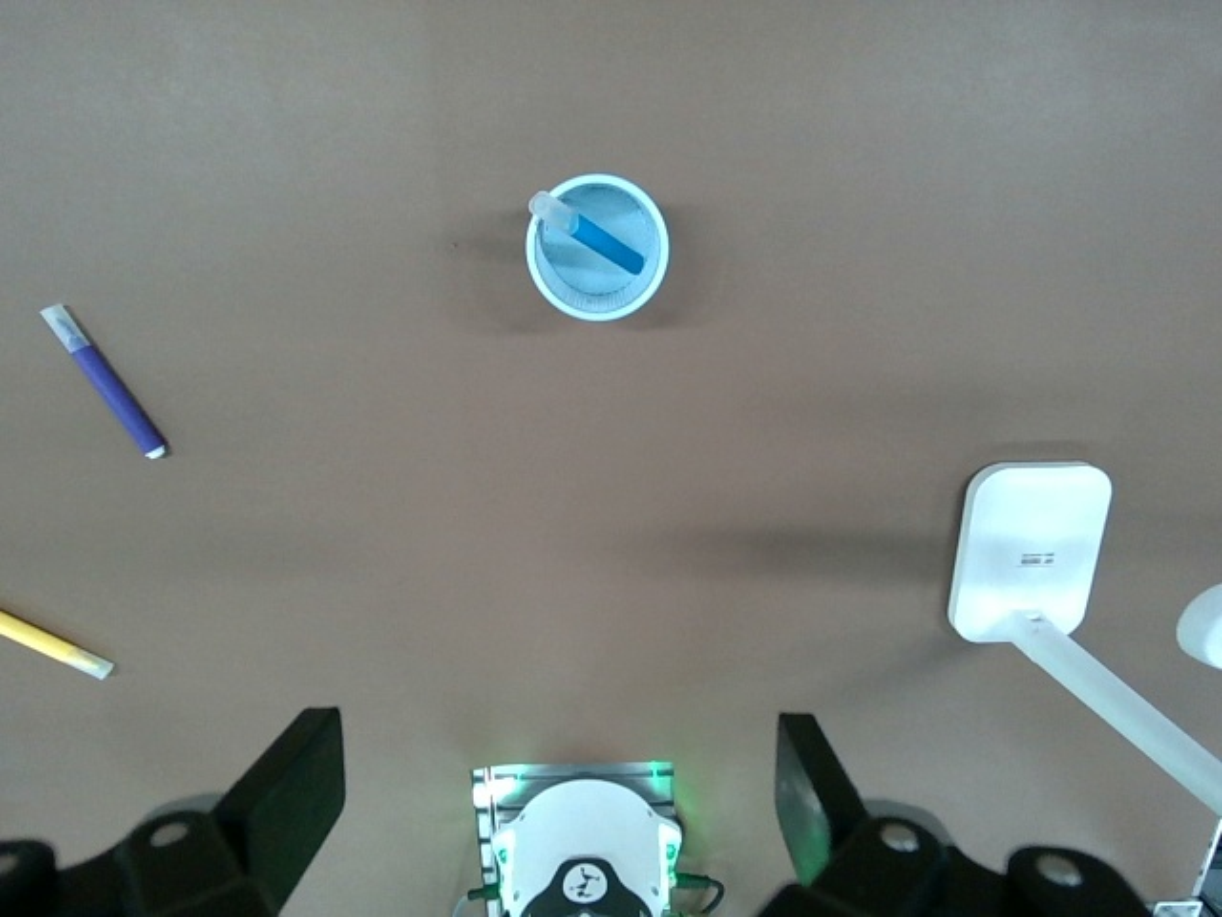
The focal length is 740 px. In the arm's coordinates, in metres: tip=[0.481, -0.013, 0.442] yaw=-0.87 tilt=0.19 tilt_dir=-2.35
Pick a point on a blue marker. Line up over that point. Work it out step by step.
Blue marker: at (548, 209)
Where the gripper would land: (586, 369)
Offset right in the image ~ -0.019 m
Offset up in the image ~ 0.120 m
Image right, in the arm's axes = (cos(yaw), sin(yaw)) = (cos(-0.87), sin(-0.87)) = (0.645, -0.764)
Image up, in the arm's axes = (-sin(yaw), cos(yaw)) = (0.764, 0.645)
Move = offset right * image right + offset up * image up = -0.019 * (0.645, -0.764) + 0.120 * (0.764, 0.645) = (0.079, 0.092) m
New position = tip + move = (0.481, -0.013) + (0.079, 0.092) = (0.560, 0.079) m
Distance to move = sqrt(0.079**2 + 0.092**2) = 0.121 m
Lined up before the move (within 0.02 m)? 0.121 >= 0.02, so no
